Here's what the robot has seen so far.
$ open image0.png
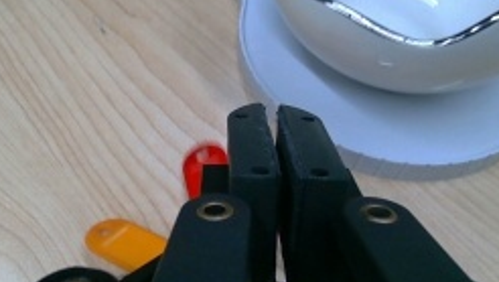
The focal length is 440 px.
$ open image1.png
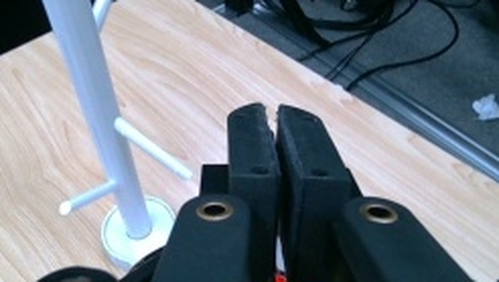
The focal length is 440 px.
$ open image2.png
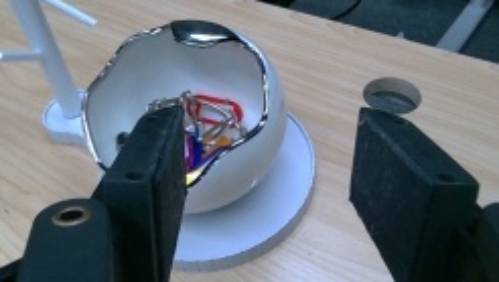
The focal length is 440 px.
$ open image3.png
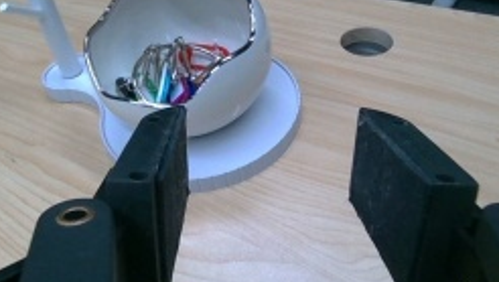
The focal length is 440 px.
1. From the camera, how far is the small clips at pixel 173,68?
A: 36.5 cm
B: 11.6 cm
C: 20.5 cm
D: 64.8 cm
A
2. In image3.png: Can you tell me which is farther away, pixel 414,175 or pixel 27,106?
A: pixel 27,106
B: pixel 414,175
A
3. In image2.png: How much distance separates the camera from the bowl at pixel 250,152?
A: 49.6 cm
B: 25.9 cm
B
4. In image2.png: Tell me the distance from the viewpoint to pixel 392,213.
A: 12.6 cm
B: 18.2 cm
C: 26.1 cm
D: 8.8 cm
D
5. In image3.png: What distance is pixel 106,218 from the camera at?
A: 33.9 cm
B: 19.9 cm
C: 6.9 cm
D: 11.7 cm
C
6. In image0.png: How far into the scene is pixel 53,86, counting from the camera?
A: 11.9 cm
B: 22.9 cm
B
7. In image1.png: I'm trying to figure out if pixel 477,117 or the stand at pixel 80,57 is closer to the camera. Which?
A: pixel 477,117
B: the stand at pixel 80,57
B
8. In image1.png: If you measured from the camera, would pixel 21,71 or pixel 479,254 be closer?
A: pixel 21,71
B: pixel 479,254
B
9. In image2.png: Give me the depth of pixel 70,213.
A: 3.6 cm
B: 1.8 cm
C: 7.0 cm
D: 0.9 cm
C
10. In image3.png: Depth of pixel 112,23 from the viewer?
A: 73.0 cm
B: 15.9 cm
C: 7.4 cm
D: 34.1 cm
D
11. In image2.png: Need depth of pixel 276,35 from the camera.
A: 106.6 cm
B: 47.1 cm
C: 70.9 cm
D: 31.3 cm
B
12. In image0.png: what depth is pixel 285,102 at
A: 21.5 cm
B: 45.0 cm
A
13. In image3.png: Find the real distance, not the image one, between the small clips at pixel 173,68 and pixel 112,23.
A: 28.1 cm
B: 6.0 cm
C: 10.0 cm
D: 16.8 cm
B
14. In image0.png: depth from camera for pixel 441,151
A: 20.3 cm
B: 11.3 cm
A
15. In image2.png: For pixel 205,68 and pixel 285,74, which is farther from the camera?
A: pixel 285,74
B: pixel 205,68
A
